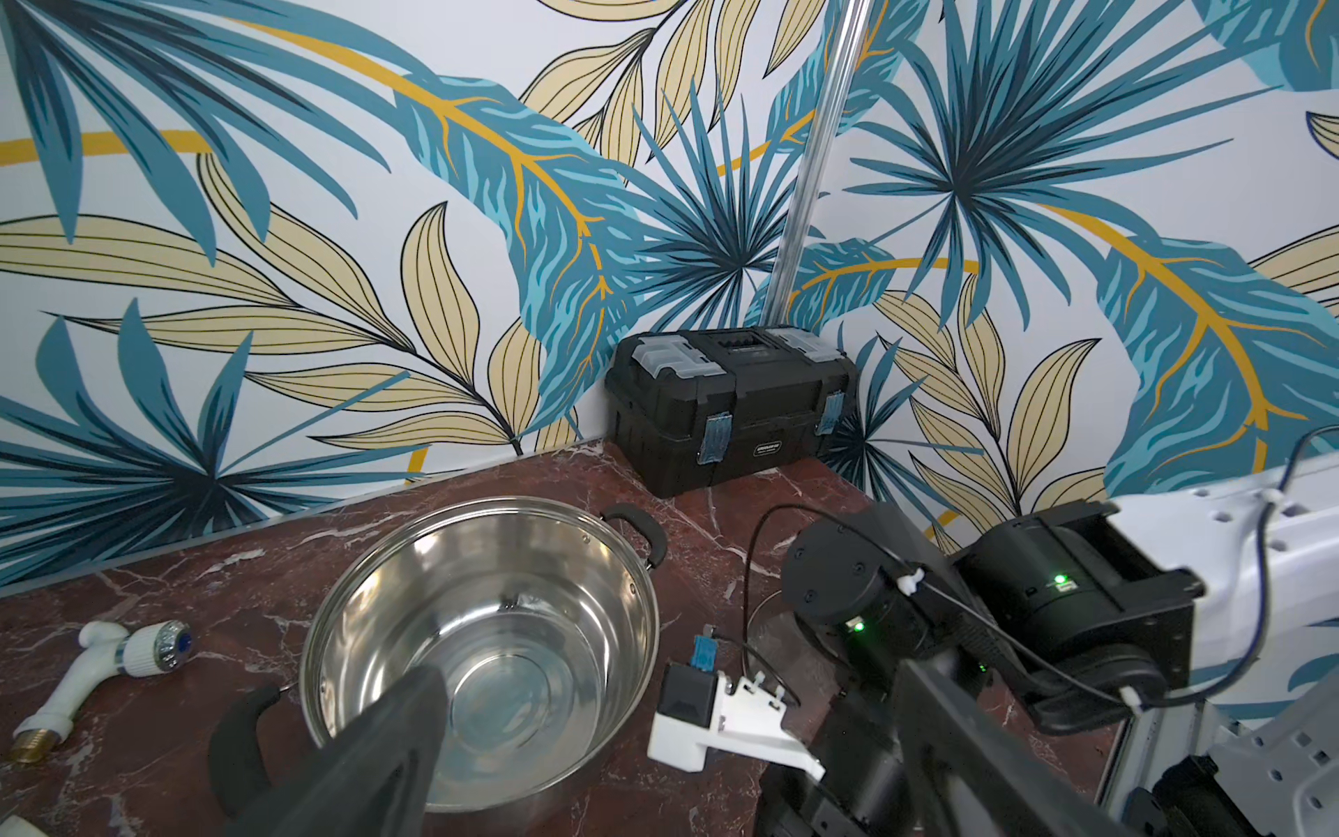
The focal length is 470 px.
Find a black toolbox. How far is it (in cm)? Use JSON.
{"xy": [732, 402], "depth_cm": 67.0}
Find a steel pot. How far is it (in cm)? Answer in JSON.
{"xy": [504, 591], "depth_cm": 49.8}
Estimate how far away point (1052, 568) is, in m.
0.232
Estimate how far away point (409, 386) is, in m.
0.611
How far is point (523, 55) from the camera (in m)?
0.532
